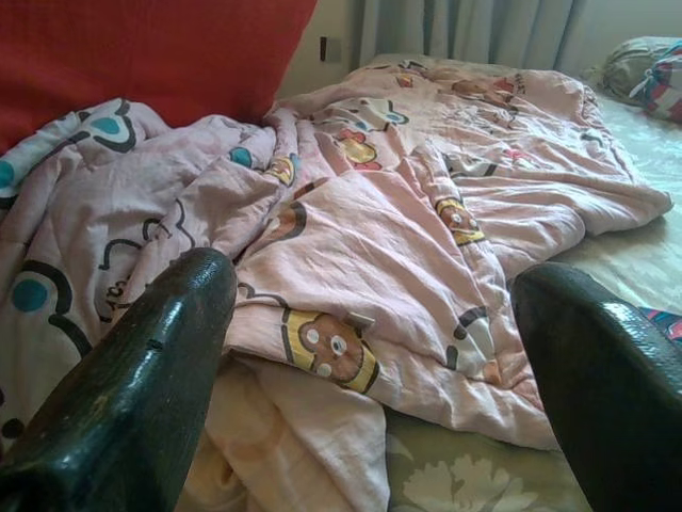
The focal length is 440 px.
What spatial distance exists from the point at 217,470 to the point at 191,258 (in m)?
0.24

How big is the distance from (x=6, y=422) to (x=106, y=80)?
1.119 feet

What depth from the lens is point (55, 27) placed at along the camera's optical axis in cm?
36.5

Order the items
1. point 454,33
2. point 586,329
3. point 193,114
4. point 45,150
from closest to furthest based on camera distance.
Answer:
point 586,329 → point 45,150 → point 193,114 → point 454,33

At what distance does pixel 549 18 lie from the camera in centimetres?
134.5

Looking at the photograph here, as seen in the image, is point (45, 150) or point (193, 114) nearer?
point (45, 150)

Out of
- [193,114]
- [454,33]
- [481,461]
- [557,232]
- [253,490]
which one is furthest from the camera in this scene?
[454,33]

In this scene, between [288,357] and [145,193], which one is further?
[145,193]

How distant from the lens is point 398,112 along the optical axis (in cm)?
87.5

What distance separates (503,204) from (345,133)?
32.0 centimetres

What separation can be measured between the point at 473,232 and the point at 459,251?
0.156ft

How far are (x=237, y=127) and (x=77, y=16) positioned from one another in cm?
24.4

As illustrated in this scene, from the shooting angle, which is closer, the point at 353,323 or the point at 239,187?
the point at 353,323

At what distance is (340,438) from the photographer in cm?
28.1

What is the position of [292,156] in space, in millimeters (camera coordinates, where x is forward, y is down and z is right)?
(556, -129, -65)

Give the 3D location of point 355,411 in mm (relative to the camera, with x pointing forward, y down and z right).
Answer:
(292, 106, 9)

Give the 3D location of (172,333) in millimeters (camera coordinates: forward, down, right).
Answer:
(66, 12, -27)

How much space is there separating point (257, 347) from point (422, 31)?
1469 millimetres

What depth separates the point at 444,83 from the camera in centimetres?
110.7

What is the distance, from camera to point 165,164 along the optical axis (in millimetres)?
429

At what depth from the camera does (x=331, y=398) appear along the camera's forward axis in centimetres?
28.7

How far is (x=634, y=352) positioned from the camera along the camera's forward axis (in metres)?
0.06

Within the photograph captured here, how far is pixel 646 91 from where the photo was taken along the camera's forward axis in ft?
3.57
